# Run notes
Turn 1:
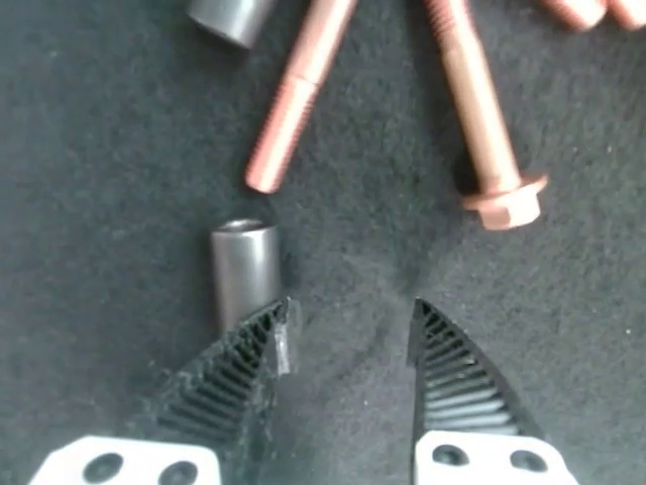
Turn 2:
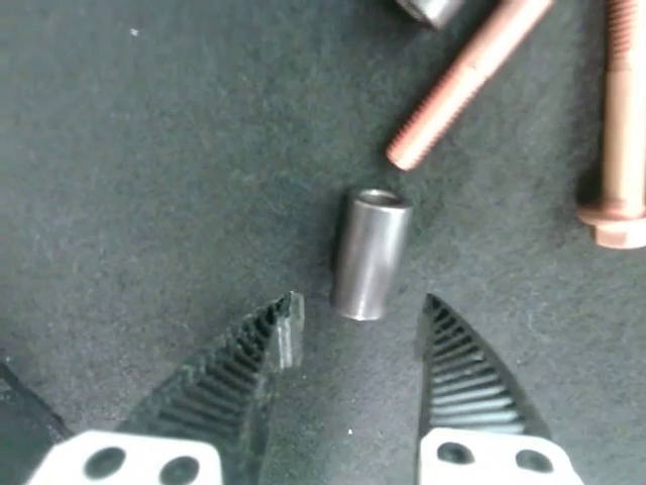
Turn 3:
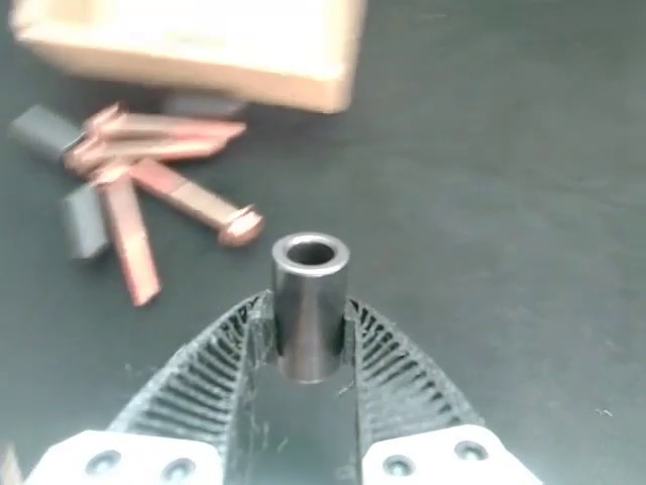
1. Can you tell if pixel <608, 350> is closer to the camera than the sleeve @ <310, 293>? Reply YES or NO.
NO
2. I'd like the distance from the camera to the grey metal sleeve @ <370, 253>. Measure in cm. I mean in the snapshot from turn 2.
About 12.4 cm from the camera.
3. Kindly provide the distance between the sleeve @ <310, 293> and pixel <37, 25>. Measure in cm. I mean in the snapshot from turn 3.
roughly 21.5 cm
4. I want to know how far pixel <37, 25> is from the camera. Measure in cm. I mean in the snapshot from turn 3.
Around 22.1 cm.
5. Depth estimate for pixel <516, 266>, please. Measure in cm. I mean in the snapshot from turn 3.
About 23.7 cm.
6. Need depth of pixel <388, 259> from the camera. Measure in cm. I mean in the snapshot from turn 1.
Roughly 13.2 cm from the viewpoint.
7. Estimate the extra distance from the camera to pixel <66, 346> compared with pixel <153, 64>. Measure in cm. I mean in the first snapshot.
Approximately 2.1 cm.
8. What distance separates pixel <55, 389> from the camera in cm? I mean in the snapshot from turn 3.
It's about 23.8 cm away.
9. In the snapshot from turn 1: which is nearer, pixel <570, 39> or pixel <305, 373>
pixel <570, 39>
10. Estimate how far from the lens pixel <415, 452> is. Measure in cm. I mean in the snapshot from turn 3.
Depth: 7.6 cm.
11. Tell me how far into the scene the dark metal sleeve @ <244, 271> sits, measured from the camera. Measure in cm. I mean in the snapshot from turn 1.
Around 12.0 cm.
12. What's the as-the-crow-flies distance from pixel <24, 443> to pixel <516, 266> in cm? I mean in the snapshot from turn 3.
roughly 27.1 cm
